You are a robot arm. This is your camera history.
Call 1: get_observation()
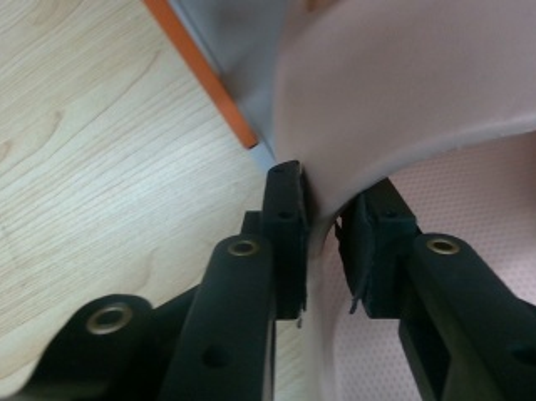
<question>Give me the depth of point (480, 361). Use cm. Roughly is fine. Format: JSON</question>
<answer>{"value_cm": 5}</answer>
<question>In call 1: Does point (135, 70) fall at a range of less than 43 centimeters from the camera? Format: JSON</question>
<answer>{"value": true}</answer>
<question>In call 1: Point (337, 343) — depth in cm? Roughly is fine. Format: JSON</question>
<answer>{"value_cm": 15}</answer>
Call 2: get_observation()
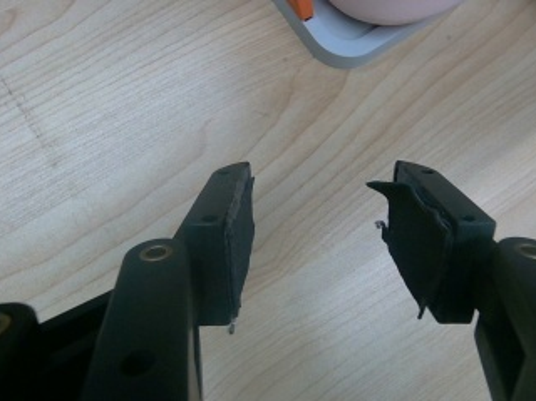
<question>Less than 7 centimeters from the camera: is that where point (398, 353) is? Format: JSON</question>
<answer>{"value": false}</answer>
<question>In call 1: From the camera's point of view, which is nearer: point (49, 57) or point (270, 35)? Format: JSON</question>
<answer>{"value": "point (270, 35)"}</answer>
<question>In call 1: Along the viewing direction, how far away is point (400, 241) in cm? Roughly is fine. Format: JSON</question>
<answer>{"value_cm": 8}</answer>
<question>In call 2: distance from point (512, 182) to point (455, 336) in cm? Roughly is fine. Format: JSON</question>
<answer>{"value_cm": 9}</answer>
